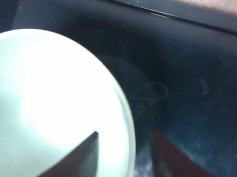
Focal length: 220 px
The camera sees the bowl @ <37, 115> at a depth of 0.168 m.
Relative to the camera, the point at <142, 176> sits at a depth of 0.157 m.
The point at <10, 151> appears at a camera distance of 0.159 m.
